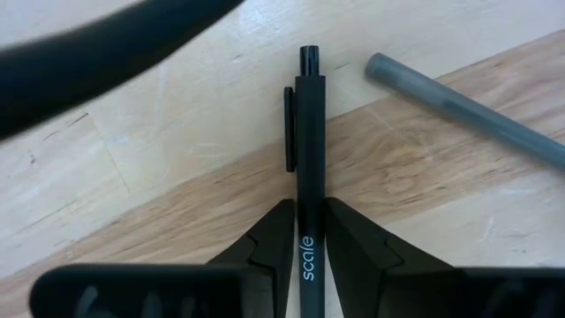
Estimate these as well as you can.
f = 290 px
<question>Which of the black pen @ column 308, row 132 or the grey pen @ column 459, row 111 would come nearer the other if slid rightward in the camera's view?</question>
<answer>The black pen</answer>
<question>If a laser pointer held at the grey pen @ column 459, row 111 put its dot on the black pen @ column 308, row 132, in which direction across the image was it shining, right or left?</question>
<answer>Left</answer>
